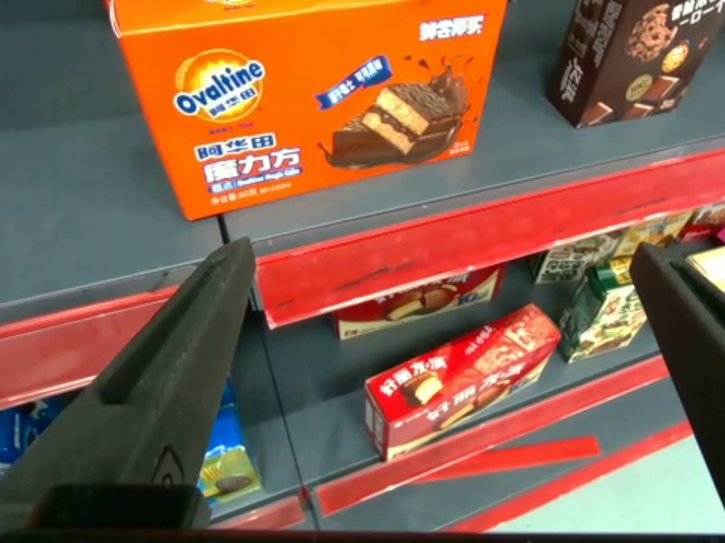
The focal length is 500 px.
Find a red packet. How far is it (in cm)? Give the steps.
Position in the image: (459, 377)
Opposite edges: (367, 425), (561, 335)
Span in pixels = sqrt((561 - 367)^2 + (425 - 335)^2) = 214 px
True span: about 24.3 cm
Depth = focal length * true span / span in pixels = 500 * 24.3 / 214 = 56.8 cm
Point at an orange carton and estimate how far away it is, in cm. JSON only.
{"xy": [308, 98], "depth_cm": 23.2}
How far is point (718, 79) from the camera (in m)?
0.38
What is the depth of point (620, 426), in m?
1.04
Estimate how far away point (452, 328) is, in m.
0.68
